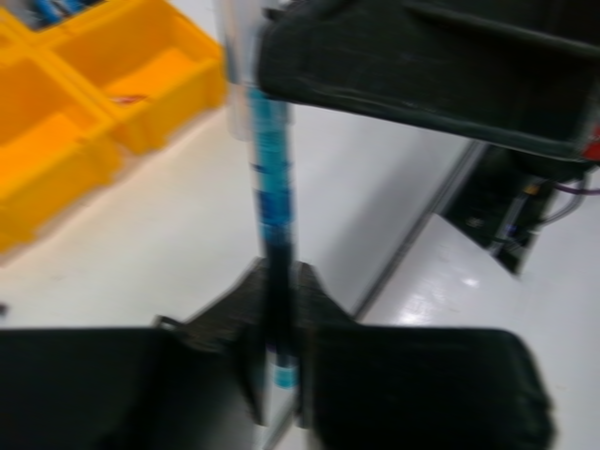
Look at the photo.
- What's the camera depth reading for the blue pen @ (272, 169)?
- roughly 9.6 cm
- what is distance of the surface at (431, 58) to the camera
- roughly 8.4 cm
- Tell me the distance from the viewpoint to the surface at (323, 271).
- roughly 39.4 cm
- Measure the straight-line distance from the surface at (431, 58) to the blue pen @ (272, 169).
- roughly 4.6 cm
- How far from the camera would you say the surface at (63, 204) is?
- roughly 36.3 cm
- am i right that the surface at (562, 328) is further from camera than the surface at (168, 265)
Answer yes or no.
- yes
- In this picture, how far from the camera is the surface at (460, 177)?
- roughly 47.3 cm
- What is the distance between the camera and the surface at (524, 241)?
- roughly 46.4 cm
